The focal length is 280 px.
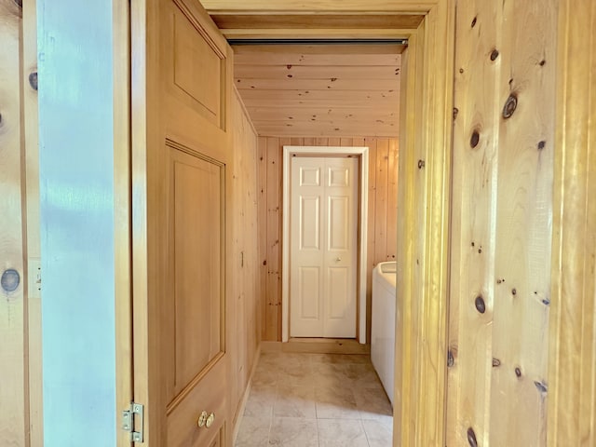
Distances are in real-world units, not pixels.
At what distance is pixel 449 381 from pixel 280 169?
2.53m

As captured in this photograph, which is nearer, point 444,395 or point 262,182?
point 444,395

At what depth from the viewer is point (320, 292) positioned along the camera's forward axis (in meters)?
3.15

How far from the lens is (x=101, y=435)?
2.06 ft

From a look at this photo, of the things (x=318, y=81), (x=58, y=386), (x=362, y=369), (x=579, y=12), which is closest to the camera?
(x=579, y=12)

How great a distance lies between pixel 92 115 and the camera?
2.04ft

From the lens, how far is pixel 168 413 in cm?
65

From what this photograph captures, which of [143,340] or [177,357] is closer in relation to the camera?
[143,340]

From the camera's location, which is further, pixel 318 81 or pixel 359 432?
pixel 359 432

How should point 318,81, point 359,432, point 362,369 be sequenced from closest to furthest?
point 318,81 → point 359,432 → point 362,369

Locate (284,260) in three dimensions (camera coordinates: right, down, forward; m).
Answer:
(-0.15, 0.40, 3.01)

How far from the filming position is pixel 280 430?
6.44ft

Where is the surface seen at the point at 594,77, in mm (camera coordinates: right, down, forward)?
(466, -229, 434)

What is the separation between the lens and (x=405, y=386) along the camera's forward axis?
3.06ft

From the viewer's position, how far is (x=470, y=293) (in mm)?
706

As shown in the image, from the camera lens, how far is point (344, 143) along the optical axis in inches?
118

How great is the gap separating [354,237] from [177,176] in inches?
103

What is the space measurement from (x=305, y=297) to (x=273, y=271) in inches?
19.4

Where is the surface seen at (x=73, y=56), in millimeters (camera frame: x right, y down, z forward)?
(-508, -377, 624)

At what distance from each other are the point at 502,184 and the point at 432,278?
0.33m

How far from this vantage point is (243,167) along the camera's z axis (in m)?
2.20

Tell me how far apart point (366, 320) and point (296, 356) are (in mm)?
847

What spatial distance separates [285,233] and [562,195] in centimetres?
261
